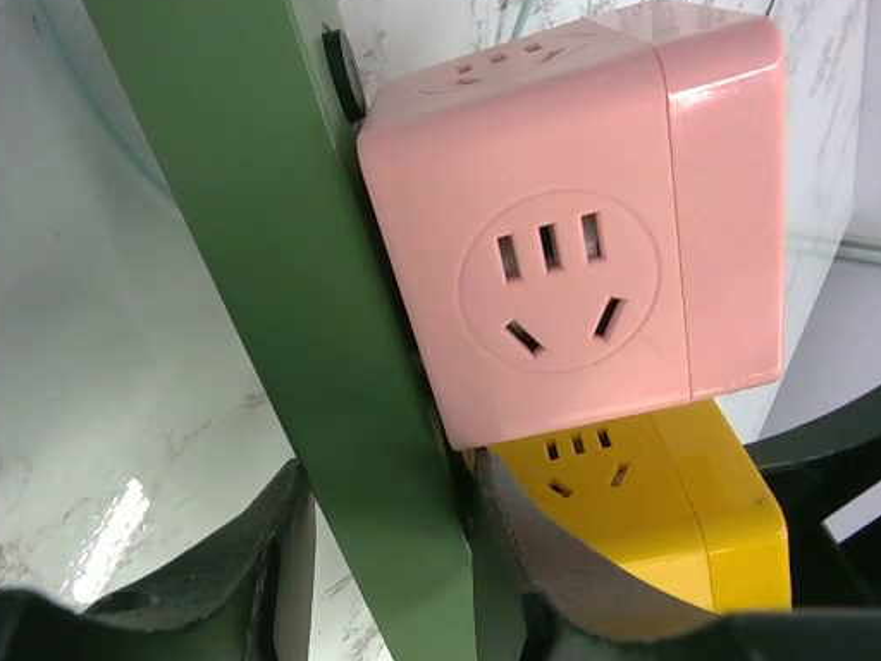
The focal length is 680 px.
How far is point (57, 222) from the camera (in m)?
0.139
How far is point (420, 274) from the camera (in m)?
0.105
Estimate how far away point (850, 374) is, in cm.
83.5
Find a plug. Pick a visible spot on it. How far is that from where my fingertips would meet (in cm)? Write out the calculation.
Where the fingertips would meet: pixel (392, 474), depth ≈ 14.9 cm
Plug: pixel (575, 179), depth ≈ 9.6 cm
Ahead = object depth - fingertip depth = 9.6 - 14.9 = -5.3 cm
Right of the fingertips ≈ 2.7 cm
Down from the fingertips ≈ -4.8 cm
Straight-line distance = √(ahead² + right² + down²) = √((-5.3)² + 2.7² + (-4.8)²) = 7.6 cm
